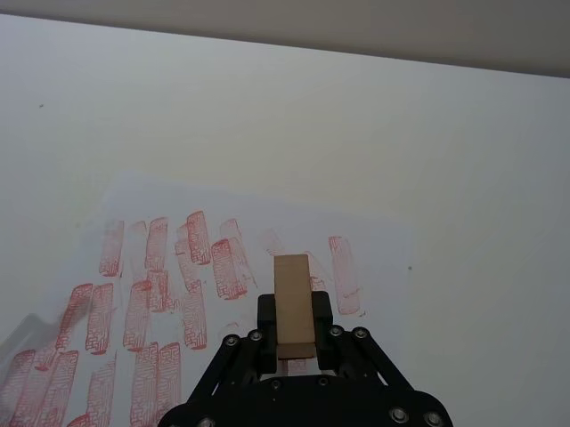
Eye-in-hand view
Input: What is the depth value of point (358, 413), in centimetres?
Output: 10.3 cm
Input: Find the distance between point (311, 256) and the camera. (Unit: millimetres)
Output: 216 mm
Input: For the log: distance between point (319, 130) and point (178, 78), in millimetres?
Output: 149 mm
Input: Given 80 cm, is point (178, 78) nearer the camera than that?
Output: yes
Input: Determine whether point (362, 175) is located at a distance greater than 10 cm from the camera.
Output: yes
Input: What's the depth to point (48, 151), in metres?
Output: 0.283 m
